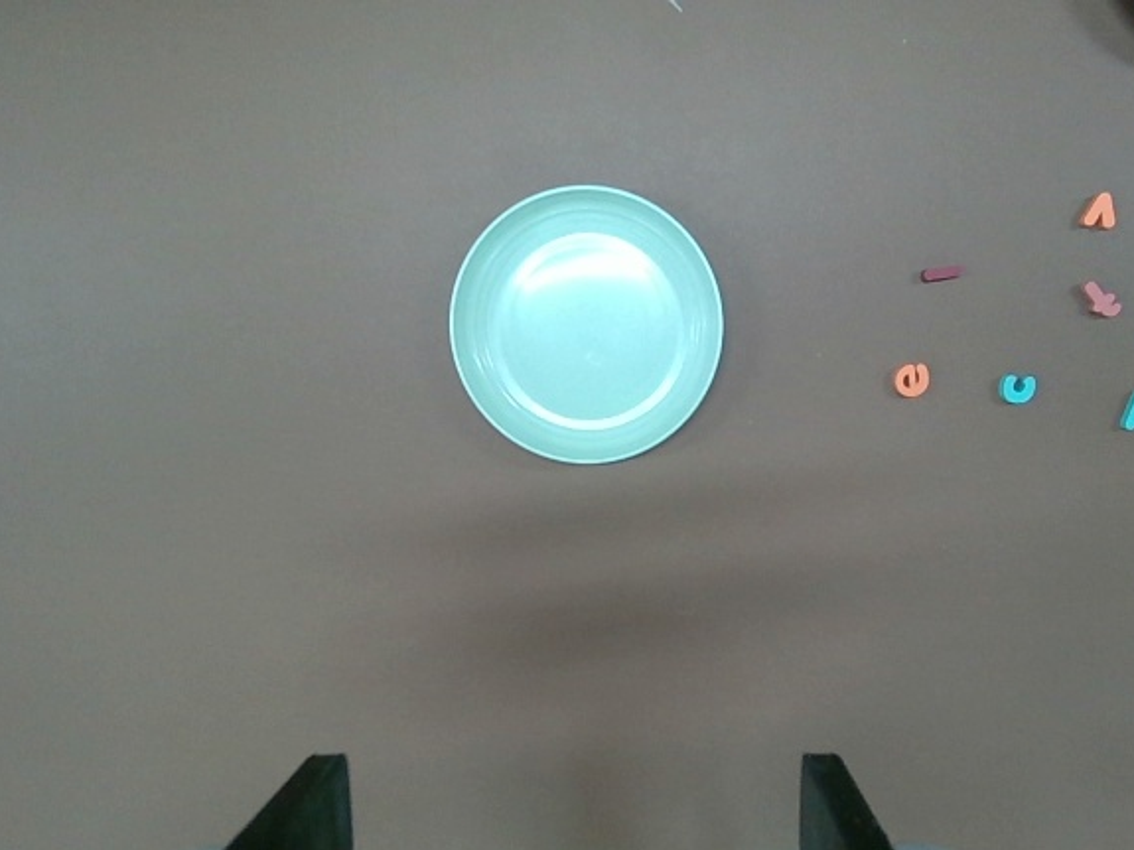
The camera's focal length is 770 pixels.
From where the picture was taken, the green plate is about twenty-two inches away.
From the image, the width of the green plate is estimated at eight inches.
